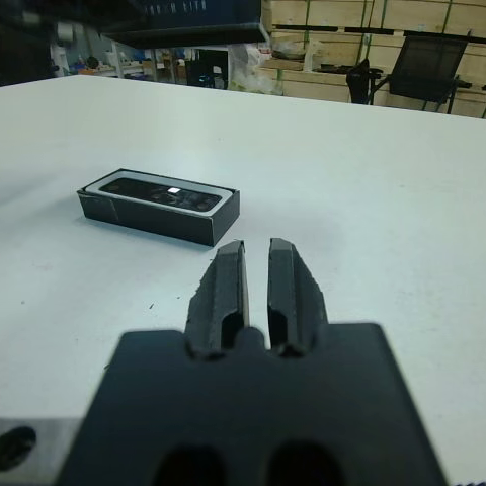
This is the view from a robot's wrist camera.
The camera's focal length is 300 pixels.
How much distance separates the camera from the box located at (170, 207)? 20.9 cm
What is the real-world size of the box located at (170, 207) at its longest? 11.7 cm
